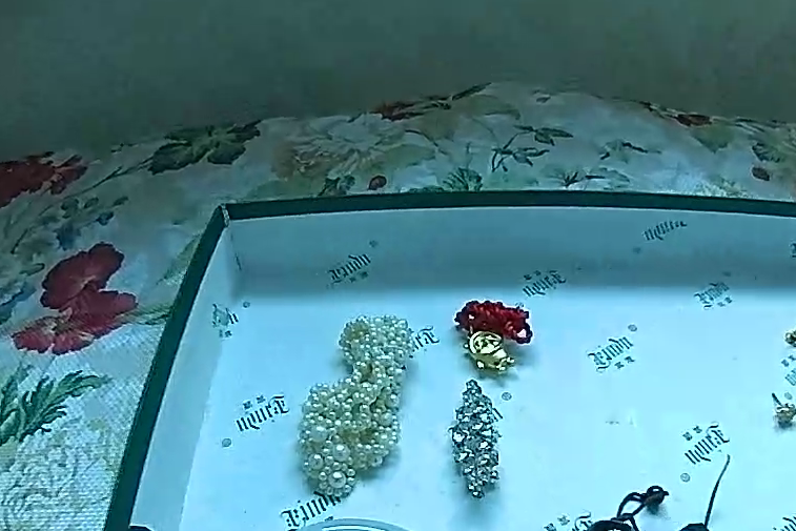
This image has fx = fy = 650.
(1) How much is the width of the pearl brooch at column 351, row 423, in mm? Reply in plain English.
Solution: Edge to edge, the pearl brooch at column 351, row 423 spans 30 mm.
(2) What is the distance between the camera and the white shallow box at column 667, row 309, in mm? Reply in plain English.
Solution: Looking through the camera, the white shallow box at column 667, row 309 is about 241 mm away.
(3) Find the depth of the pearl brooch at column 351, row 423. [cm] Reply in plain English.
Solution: The range from the camera to the pearl brooch at column 351, row 423 is 19.7 cm.
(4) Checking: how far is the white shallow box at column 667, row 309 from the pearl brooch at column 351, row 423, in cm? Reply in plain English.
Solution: Between the white shallow box at column 667, row 309 and the pearl brooch at column 351, row 423, the distance is 13.2 cm.
